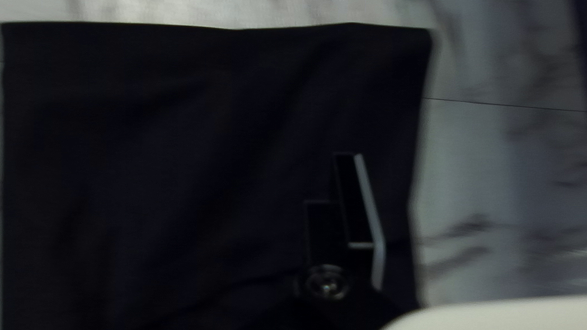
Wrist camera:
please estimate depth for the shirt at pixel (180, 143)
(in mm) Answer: 313 mm.
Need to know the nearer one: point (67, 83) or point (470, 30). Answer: Point (67, 83).
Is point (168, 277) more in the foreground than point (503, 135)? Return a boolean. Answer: True
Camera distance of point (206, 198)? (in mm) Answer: 318 mm.
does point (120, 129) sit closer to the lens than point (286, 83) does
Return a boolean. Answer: True
